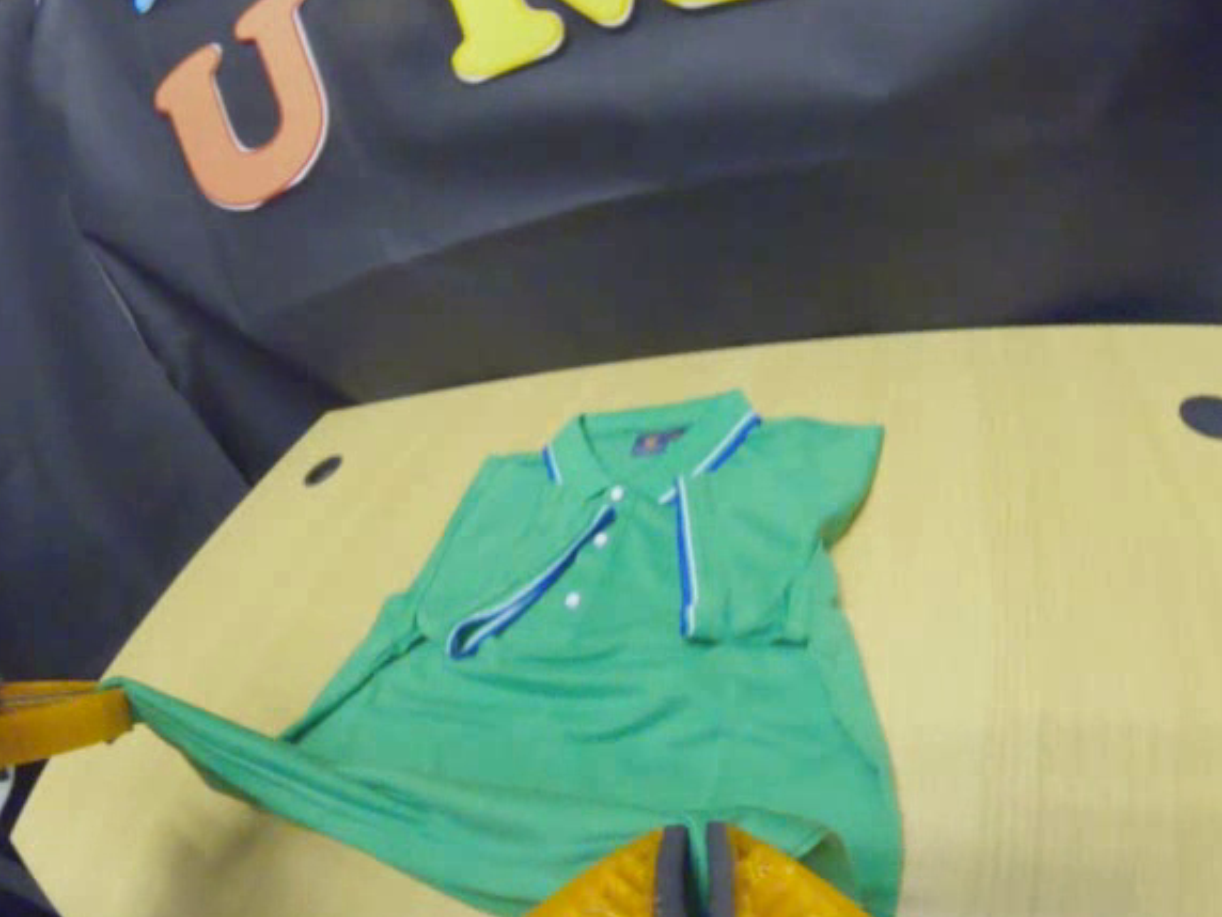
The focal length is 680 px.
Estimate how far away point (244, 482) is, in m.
0.923
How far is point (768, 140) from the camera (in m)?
0.452
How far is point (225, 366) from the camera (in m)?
0.812
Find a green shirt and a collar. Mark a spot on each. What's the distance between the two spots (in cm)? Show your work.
Green shirt: pixel (592, 693), depth ≈ 35.9 cm
Collar: pixel (716, 420), depth ≈ 54.1 cm
Offset in the image plane ≈ 21.6 cm
Depth offset = 54.1 - 35.9 = 18.2 cm
Straight-line distance = √(offset in the image plane² + depth offset²) = √(21.6² + 18.2²) = 28.2 cm
